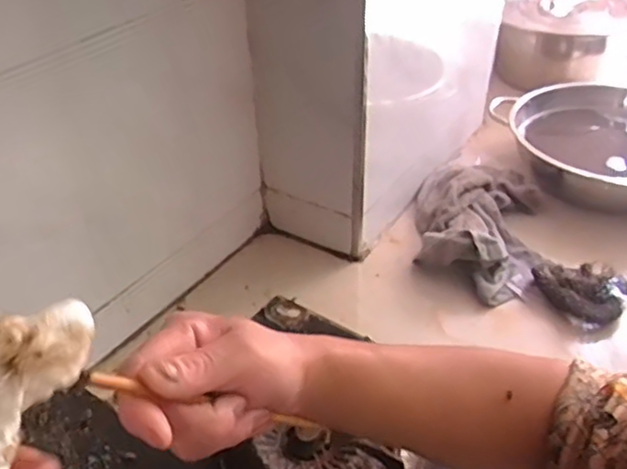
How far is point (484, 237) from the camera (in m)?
0.917
